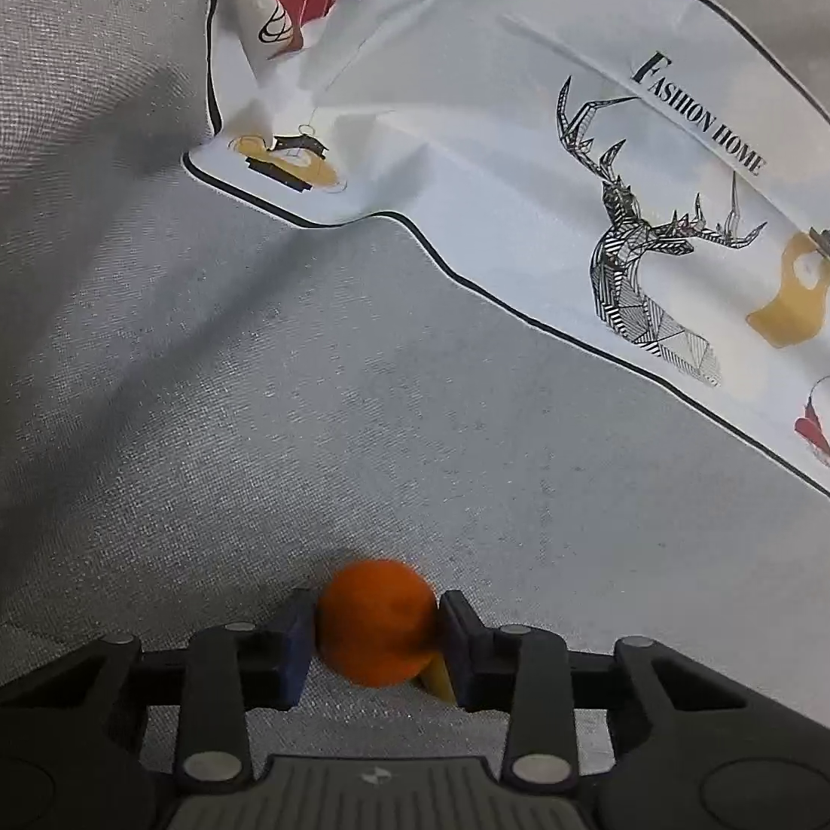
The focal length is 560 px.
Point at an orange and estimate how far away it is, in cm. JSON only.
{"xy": [376, 611], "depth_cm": 15.5}
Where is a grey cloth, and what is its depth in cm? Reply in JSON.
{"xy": [87, 395], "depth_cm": 16.9}
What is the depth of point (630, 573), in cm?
24.0
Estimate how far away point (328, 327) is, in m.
0.212
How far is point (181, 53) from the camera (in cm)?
12.9
